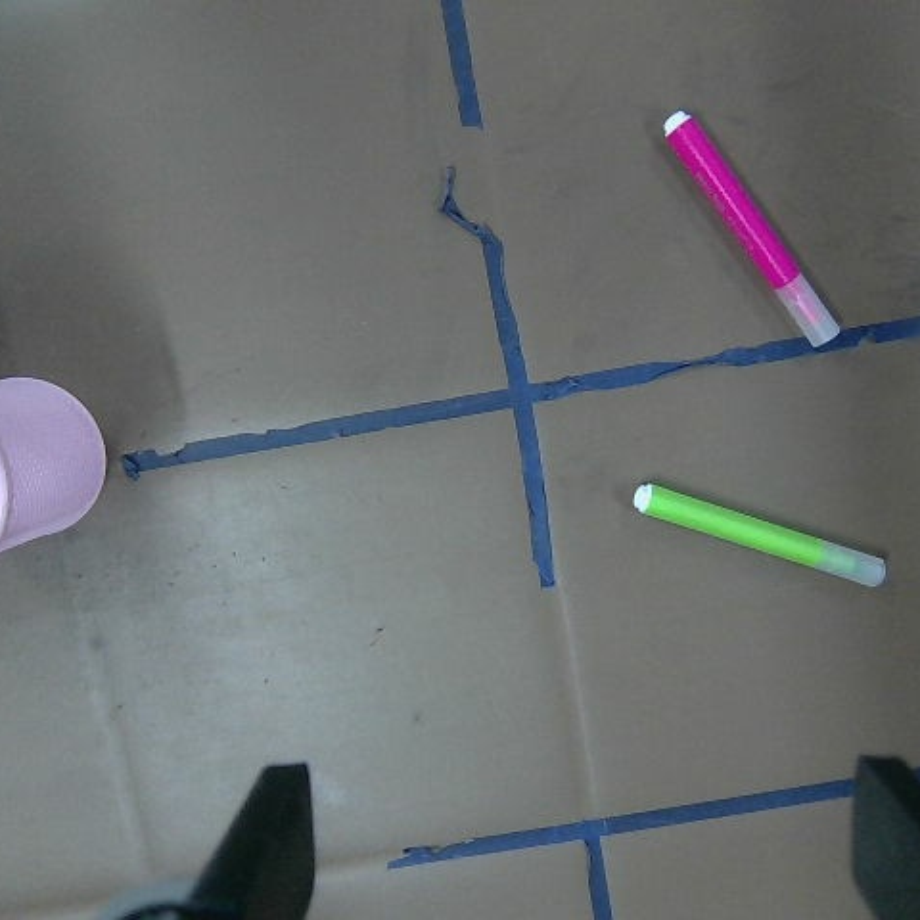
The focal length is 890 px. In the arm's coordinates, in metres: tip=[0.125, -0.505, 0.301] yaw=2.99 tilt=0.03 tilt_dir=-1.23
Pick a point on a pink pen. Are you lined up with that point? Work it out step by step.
Pink pen: at (702, 158)
Spot straight below the gripper: (544, 532)
Offset right in the picture: about 0.079 m
Offset up in the picture: about 0.184 m
Picture right, in the arm's axes = (cos(yaw), sin(yaw)) = (cos(2.99), sin(2.99)) = (-0.989, 0.151)
Picture up, in the arm's axes = (-sin(yaw), cos(yaw)) = (-0.151, -0.989)
Move = offset right * picture right + offset up * picture up = 0.079 * (-0.989, 0.151) + 0.184 * (-0.151, -0.989) = (-0.106, -0.170) m
Goal = tip + move = (0.125, -0.505) + (-0.106, -0.170) = (0.019, -0.675) m
Length of the move = sqrt((-0.106)^2 + (-0.170)^2) = 0.200 m
Lined up (within 0.02 m)? 0.200 >= 0.02, so no
